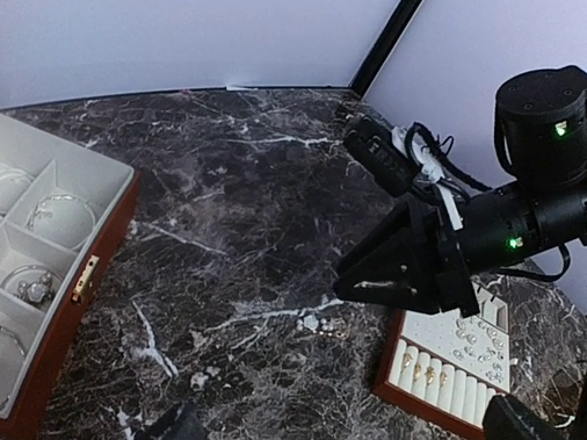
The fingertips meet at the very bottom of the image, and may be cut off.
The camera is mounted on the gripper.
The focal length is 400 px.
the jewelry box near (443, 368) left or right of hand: right
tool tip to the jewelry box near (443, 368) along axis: 0.207 m
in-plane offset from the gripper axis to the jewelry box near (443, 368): right: 0.101 m / down: 0.200 m
